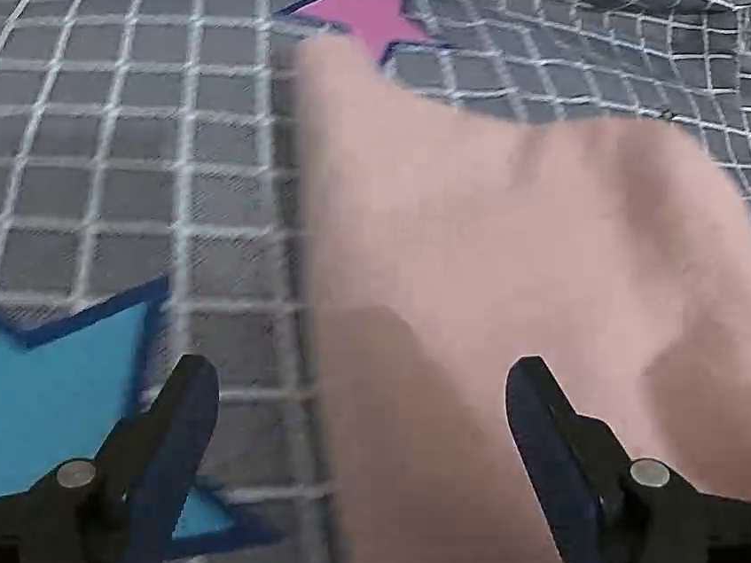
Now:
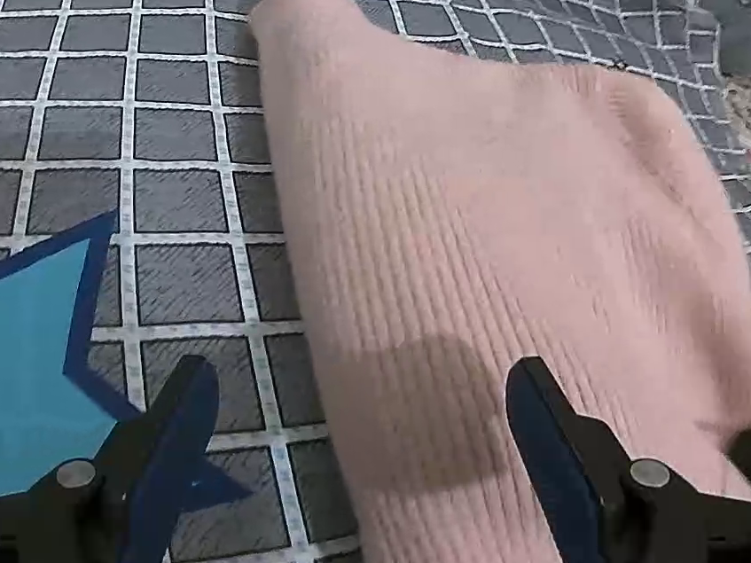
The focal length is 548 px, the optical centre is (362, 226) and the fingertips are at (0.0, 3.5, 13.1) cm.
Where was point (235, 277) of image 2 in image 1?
[282, 344]
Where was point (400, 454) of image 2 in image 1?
[409, 491]
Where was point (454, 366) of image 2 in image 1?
[470, 421]
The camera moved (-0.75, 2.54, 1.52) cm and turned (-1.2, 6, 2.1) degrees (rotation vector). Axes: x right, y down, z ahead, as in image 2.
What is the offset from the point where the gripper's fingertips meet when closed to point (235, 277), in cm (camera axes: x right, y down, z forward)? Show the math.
In image 1: (282, 344)
Lens distortion: small
Corrected for the turn = (282, 344) rotated by (1.2, -6, -2.1) degrees = (227, 338)
Parallax in y = 338 − 277 = 61 px
Pixels from centre = 338 − 226 = 112 px
Depth = (focal length × move down − pixels from centre × move ahead) ÷ parallax = (548 × 2.54 − 112 × 1.52) ÷ 61 = (1391.92 − 170.24) ÷ 61 = 1221.68 ÷ 61 = 20.0 cm
Right of the camera ≈ -4.8 cm
Down from the camera ≈ 1.9 cm
Offset = (right, down, depth) − fingertips = (-4.8, 1.9, 20.0) − (0.0, 3.5, 13.1) = (-4.8, -1.6, 6.9) cm
Between the fingers? no
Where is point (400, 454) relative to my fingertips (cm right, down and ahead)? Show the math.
In image 1: (409, 491)
Lens distortion: too large to triangulate
Estimated depth ≈ 13.8 cm
Right of the camera ≈ 1.0 cm
Down from the camera ≈ 6.1 cm
Offset = (right, down, depth) − fingertips = (1.0, 6.1, 13.8) − (0.0, 3.5, 13.1) = (1.0, 2.6, 0.7) cm
Between the fingers? no
